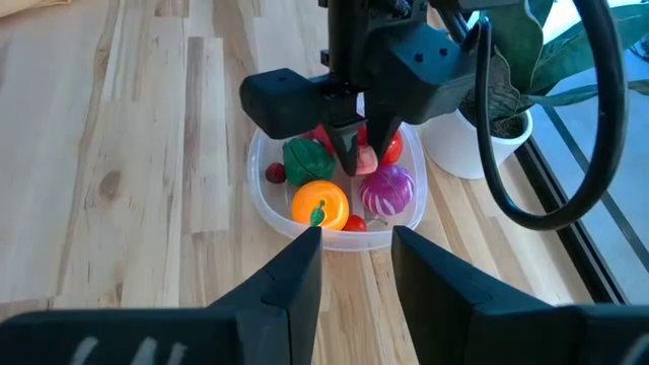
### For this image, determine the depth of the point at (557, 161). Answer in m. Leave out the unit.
2.024

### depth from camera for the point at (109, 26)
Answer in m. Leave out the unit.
0.418

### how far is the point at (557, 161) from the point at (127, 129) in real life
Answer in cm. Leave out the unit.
233.6

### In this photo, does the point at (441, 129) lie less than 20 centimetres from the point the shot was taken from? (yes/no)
No.

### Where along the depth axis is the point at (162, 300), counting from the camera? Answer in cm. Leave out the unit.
27.4

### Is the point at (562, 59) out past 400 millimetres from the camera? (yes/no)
No.

